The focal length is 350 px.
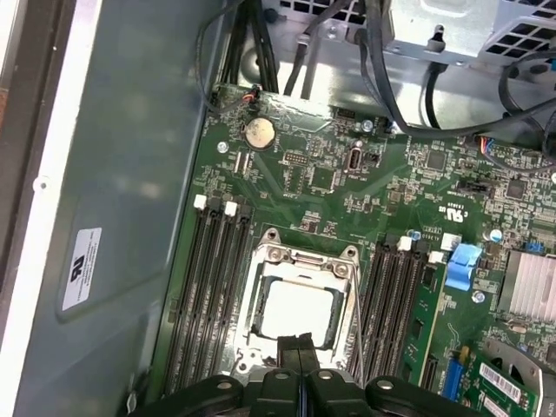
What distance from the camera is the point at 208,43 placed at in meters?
0.216

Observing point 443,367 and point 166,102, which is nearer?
point 166,102

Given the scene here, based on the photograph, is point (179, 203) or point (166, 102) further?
point (179, 203)

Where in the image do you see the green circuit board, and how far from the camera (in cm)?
[347, 195], 23.7 cm

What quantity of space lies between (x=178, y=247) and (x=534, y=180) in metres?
0.251

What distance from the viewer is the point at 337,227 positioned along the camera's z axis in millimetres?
237

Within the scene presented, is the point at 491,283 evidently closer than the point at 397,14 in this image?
No

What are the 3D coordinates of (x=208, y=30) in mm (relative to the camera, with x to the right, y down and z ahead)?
(-41, -112, 211)

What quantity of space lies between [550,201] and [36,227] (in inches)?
11.47

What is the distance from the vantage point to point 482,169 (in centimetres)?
23.6

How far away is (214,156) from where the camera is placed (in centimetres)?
23.9

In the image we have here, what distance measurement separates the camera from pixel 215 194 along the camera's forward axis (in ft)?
0.783

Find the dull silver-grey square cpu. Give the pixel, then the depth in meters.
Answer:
(295, 309), 0.229 meters

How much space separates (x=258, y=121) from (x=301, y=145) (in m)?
0.034

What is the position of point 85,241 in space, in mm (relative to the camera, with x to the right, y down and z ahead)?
(-71, 11, 128)

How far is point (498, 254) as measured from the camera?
0.763ft

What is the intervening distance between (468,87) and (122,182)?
24.3cm

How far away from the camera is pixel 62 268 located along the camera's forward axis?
0.117 meters

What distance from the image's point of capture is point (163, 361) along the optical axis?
238mm
